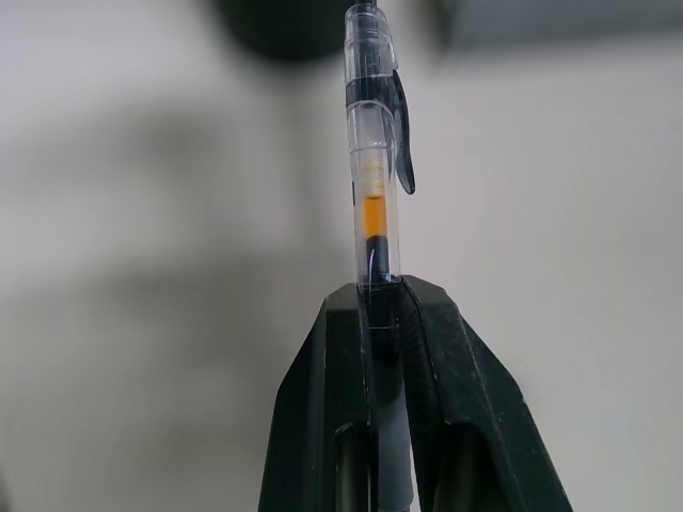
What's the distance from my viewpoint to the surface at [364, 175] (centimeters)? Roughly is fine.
10 centimeters
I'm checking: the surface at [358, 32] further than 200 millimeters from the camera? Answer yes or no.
No
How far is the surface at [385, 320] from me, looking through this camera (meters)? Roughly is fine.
0.09 meters
